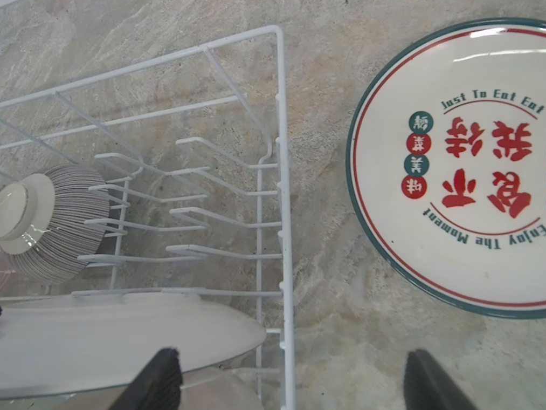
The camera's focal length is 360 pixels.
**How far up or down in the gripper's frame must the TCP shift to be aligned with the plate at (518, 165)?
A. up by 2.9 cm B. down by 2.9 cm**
B

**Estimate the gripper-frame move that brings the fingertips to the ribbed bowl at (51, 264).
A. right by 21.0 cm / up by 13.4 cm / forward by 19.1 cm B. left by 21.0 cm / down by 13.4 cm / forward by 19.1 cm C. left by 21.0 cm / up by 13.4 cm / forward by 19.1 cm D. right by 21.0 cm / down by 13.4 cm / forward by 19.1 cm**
B

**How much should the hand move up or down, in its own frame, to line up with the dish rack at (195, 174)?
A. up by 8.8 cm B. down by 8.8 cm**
B

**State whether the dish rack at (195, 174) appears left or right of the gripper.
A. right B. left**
B

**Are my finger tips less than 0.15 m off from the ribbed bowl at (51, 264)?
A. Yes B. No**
B

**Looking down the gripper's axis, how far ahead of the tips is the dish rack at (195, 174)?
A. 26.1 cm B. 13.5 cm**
A

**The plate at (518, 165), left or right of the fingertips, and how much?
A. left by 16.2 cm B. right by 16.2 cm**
B

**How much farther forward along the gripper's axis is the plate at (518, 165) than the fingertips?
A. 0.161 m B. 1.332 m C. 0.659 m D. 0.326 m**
A

